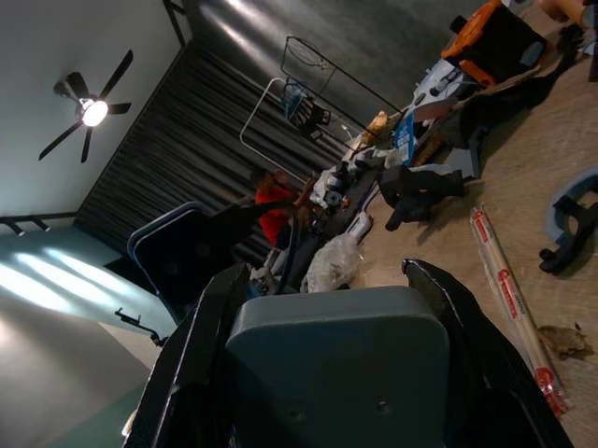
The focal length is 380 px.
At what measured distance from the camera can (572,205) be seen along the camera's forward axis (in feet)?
0.988

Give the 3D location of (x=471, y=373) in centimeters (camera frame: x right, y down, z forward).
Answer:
(3.1, 2.8, 6.9)

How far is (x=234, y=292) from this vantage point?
0.092 metres

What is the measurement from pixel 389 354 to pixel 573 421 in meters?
0.205

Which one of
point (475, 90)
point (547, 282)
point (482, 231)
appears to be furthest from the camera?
point (475, 90)

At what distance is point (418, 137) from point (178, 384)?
62.8 centimetres

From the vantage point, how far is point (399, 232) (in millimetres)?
638

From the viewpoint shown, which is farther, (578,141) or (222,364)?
(578,141)

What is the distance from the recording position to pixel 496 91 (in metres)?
0.484

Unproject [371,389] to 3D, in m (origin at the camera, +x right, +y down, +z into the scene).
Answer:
(0.014, 0.035, 0.077)

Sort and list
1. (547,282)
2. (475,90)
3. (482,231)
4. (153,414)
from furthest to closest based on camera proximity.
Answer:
(475,90), (482,231), (547,282), (153,414)

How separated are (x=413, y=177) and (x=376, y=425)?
44.0 centimetres

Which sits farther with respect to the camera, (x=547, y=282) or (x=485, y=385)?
(x=547, y=282)

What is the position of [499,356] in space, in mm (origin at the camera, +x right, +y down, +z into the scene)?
(36, 25, 69)

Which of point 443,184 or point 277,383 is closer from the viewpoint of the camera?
point 277,383

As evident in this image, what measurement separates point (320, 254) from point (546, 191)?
466 millimetres

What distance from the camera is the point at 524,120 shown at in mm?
460

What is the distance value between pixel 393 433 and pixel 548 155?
38.7cm

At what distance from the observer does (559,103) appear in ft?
1.349

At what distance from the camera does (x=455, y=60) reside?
54.3 centimetres

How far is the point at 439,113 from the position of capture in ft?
2.119

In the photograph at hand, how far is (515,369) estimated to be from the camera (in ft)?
0.219
